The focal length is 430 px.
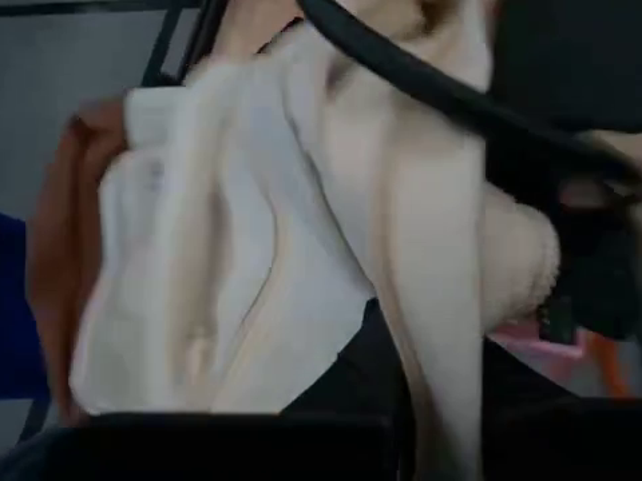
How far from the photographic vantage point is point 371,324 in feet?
0.29

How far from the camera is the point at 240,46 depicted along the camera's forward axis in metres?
0.53

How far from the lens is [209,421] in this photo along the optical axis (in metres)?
0.04

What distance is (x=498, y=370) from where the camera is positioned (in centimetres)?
6.4

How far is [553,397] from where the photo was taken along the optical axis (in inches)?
2.18

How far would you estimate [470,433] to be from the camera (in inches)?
2.41

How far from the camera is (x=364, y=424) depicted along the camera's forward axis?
0.03m

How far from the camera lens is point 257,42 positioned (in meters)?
0.53
